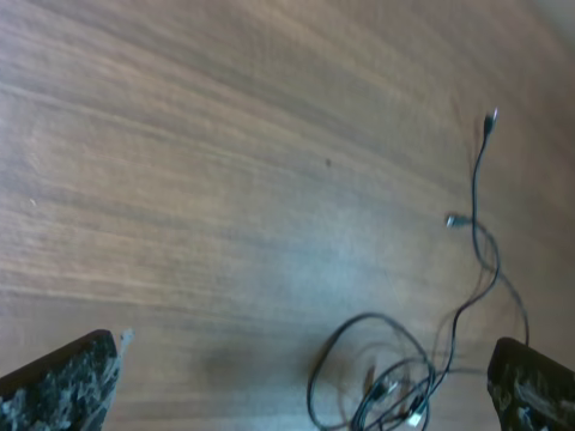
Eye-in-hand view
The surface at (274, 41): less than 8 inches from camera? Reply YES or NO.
NO.
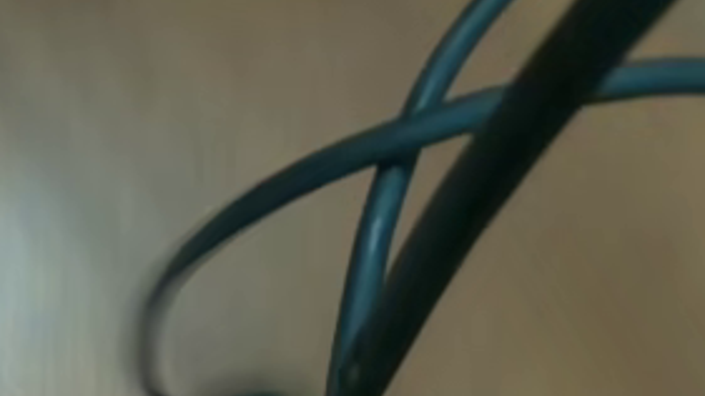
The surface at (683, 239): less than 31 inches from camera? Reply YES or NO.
YES.
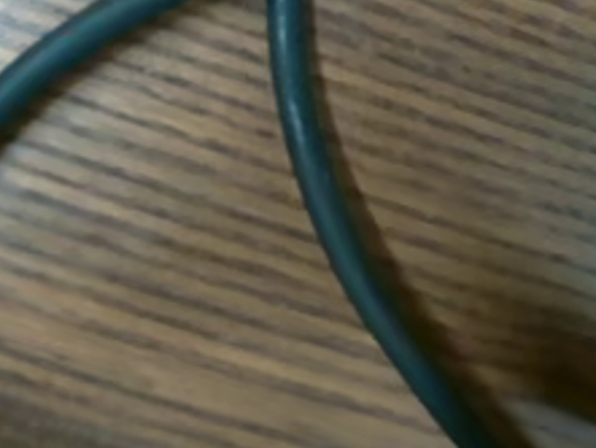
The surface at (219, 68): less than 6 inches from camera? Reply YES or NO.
YES.
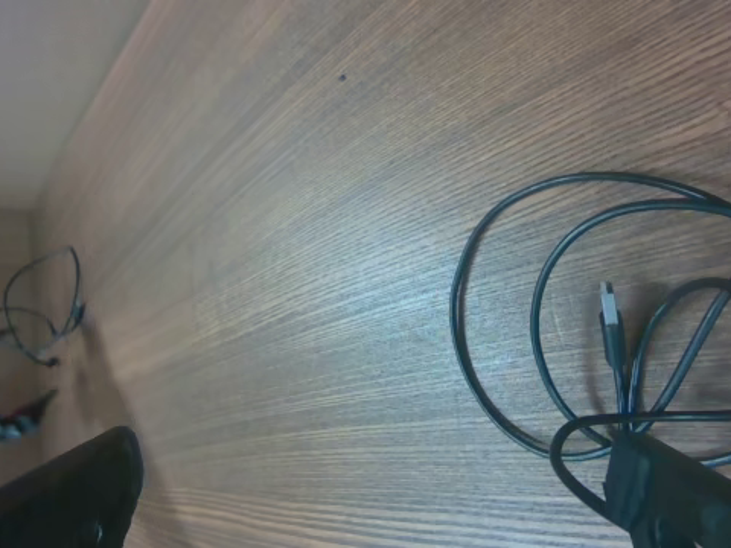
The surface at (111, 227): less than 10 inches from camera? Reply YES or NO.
NO.
